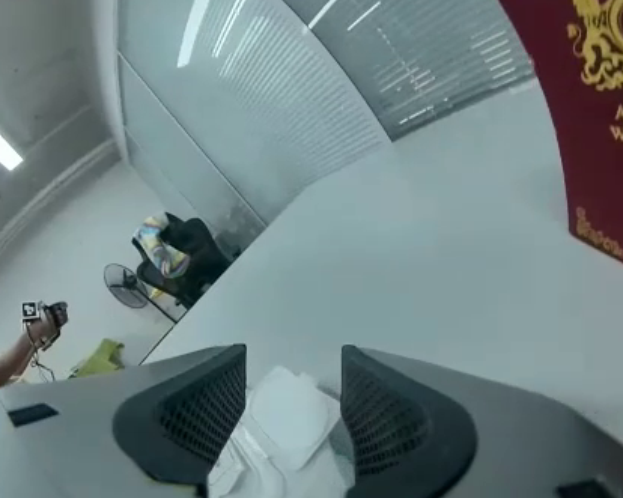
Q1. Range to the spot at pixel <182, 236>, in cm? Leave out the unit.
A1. 126

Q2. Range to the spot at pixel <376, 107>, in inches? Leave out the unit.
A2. 25

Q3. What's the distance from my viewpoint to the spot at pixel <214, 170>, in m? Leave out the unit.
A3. 1.47

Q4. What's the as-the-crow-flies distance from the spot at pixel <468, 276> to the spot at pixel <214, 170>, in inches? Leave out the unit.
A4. 64

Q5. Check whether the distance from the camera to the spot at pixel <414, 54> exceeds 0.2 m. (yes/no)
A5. Yes

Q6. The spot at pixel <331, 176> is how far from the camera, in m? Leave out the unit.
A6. 0.86

